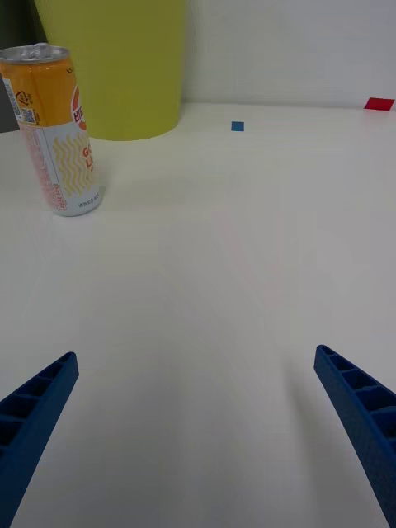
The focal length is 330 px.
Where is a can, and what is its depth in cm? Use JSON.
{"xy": [43, 91], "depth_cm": 23.5}
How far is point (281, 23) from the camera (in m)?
0.488
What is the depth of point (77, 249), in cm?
28.1
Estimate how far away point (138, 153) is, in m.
0.420
